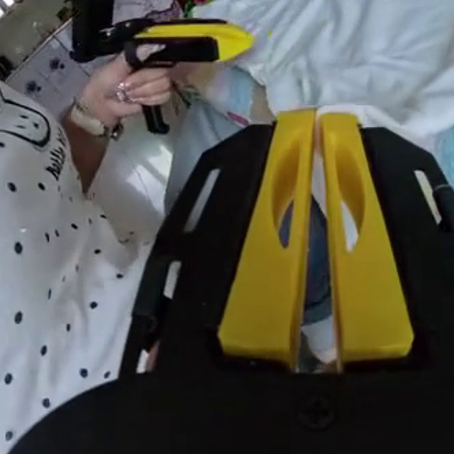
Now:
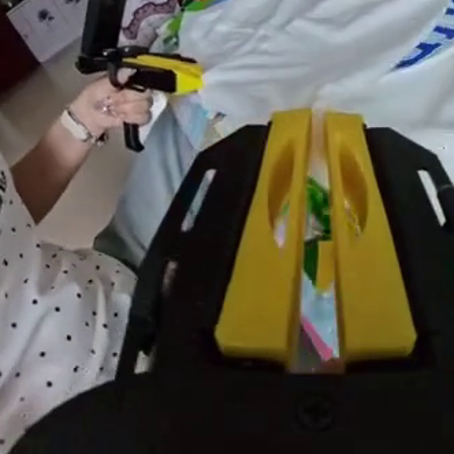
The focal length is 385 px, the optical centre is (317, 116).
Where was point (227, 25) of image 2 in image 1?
[244, 1]
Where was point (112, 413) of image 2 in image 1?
on the gripper
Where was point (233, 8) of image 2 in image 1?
out of view
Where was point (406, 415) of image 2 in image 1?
on the gripper
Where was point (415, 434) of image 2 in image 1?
on the gripper
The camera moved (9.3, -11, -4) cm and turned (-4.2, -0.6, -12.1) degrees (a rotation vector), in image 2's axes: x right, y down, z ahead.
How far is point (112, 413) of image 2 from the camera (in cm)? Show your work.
Same point in image 1: it moves with the camera, so can't triangulate
Depth by eye ≈ 4.2 cm
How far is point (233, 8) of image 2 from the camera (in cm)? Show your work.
Same point in image 1: out of view, so can't triangulate
Depth by eye ≈ 74.2 cm
